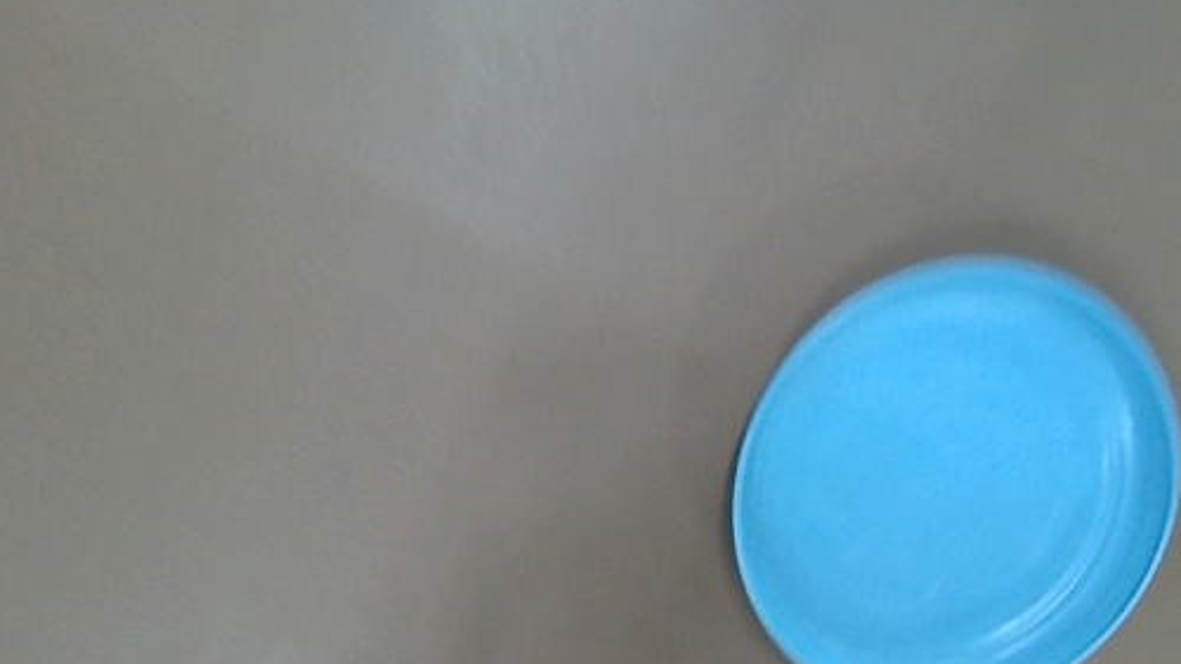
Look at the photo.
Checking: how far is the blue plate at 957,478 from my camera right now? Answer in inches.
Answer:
16.0 inches
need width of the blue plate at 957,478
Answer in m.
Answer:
0.198 meters
